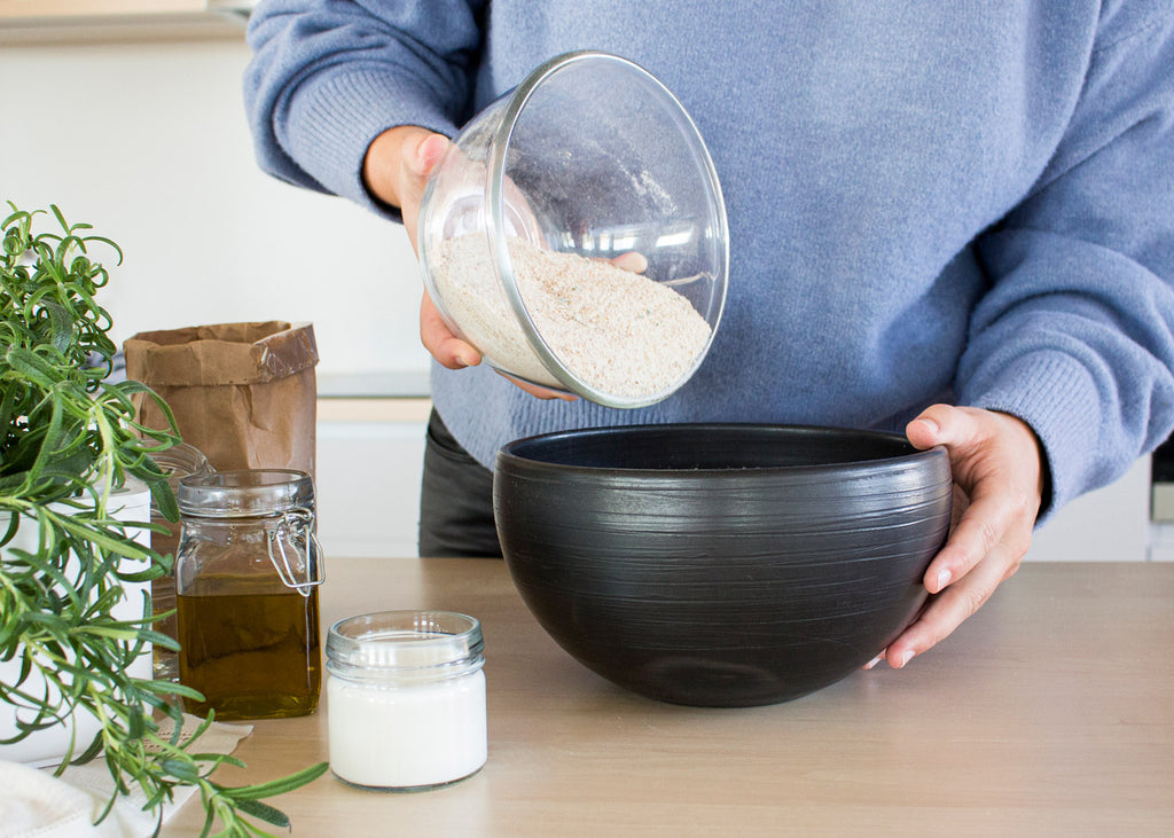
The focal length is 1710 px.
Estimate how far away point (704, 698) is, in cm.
89.0
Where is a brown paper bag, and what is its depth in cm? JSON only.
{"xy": [234, 391], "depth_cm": 98.9}
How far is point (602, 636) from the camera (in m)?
0.878
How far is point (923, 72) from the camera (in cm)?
116.0
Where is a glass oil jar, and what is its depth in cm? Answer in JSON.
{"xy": [248, 594], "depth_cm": 87.7}
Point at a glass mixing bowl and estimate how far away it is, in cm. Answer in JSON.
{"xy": [580, 235], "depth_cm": 106.2}
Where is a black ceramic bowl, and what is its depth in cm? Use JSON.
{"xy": [722, 551], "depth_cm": 84.2}
